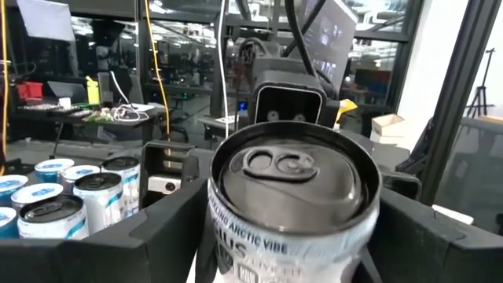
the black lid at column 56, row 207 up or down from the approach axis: down
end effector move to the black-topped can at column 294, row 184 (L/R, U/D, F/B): right by 2 mm, up by 17 mm and back by 27 mm
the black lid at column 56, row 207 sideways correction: left by 219 mm
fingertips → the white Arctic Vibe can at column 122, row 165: 349 mm
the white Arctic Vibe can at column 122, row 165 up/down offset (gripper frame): down by 108 mm
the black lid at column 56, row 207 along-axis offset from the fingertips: 129 mm
